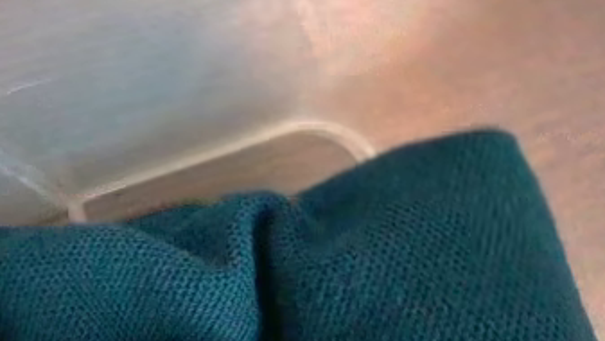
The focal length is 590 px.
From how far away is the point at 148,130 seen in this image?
15.0cm

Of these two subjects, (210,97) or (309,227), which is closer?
(309,227)

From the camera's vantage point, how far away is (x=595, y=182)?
0.581 feet

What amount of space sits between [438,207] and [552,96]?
0.101m

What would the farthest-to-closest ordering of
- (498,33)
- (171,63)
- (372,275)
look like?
1. (498,33)
2. (171,63)
3. (372,275)

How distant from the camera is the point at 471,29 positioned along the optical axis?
0.571 feet

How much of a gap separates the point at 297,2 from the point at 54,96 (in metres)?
0.069

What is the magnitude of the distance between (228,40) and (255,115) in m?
0.022

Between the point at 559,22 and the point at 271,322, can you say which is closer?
the point at 271,322

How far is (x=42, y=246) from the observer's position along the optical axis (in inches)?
3.69

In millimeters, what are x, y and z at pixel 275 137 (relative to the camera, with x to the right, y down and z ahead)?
(-8, -9, 160)

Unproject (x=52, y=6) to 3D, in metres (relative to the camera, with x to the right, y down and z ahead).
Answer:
(-0.065, -0.043, 0.147)

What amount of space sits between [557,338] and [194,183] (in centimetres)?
9.6

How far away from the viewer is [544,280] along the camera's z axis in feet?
0.290

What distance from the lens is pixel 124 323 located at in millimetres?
91

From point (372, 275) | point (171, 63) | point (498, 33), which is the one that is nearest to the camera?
point (372, 275)

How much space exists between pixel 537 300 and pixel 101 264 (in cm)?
6.6

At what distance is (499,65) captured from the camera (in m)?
0.174

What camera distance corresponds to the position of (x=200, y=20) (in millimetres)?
156

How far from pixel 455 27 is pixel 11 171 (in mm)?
128

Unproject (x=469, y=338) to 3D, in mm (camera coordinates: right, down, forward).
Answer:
(22, 23, 82)

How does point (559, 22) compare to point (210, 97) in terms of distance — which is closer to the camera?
point (210, 97)

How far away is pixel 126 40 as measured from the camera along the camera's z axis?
151mm
